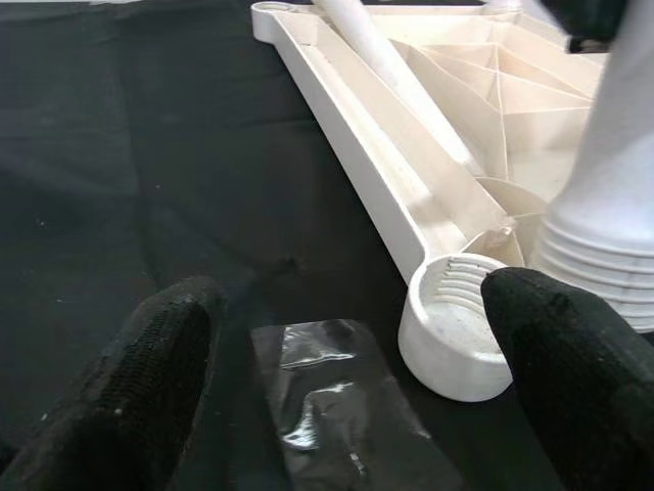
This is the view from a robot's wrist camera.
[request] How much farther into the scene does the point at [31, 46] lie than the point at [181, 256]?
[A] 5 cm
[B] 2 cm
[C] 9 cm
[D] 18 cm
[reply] D
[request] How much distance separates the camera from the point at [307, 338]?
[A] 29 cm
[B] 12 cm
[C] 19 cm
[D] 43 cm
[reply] C
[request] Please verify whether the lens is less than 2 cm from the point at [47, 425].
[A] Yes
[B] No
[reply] B
